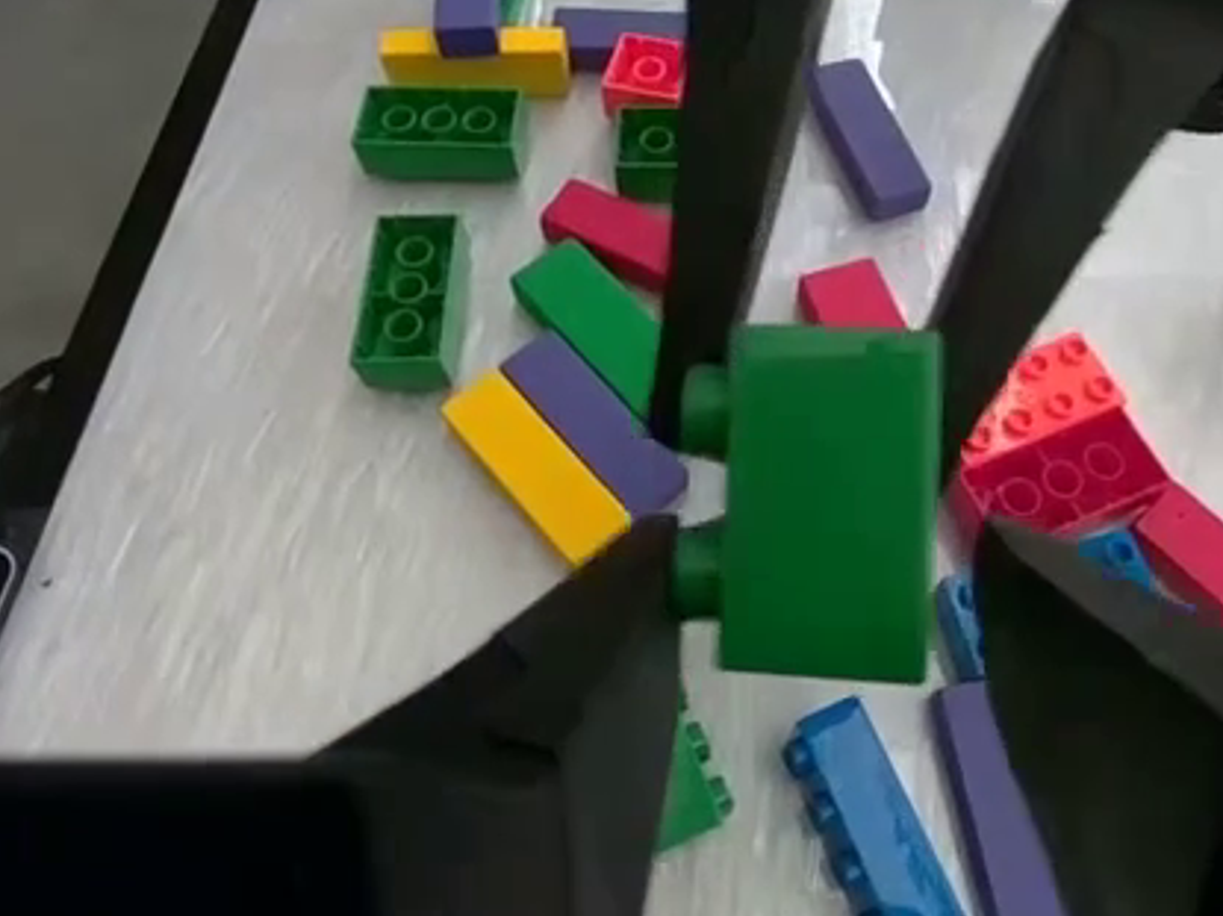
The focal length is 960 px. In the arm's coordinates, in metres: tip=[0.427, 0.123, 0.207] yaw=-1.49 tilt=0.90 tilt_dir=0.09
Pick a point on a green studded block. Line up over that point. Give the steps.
Green studded block: pixel (820, 499)
Going straight down, the gripper lands at: (818, 566)
Gap right in the image: about -0.001 m
Gap up in the image: about -0.001 m
Image right, in the arm's axes = (cos(yaw), sin(yaw)) = (cos(-1.49), sin(-1.49)) = (0.081, -0.997)
Image up, in the arm's axes = (-sin(yaw), cos(yaw)) = (0.997, 0.081)
Move = gap right * image right + gap up * image up = -0.001 * (0.081, -0.997) + (-0.001) * (0.997, 0.081) = (-0.001, 0.001) m
Goal = tip + move = (0.427, 0.123) + (-0.001, 0.001) = (0.426, 0.124) m
Distance to move = sqrt((-0.001)^2 + 0.001^2) = 0.001 m
Already lined up (within 0.02 m)? 0.001 < 0.02, so yes
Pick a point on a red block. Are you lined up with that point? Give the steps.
Red block: pixel (1068, 443)
Going straight down, the gripper lands at: (818, 566)
Gap right in the image: about 0.104 m
Gap up in the image: about 0.115 m
Image right, in the arm's axes = (cos(yaw), sin(yaw)) = (cos(-1.49), sin(-1.49)) = (0.081, -0.997)
Image up, in the arm's axes = (-sin(yaw), cos(yaw)) = (0.997, 0.081)
Move = gap right * image right + gap up * image up = 0.104 * (0.081, -0.997) + 0.115 * (0.997, 0.081) = (0.123, -0.094) m
Goal = tip + move = (0.427, 0.123) + (0.123, -0.094) = (0.550, 0.029) m
Distance to move = sqrt(0.123^2 + (-0.094)^2) = 0.155 m
Lined up (within 0.02 m)? 0.155 >= 0.02, so no
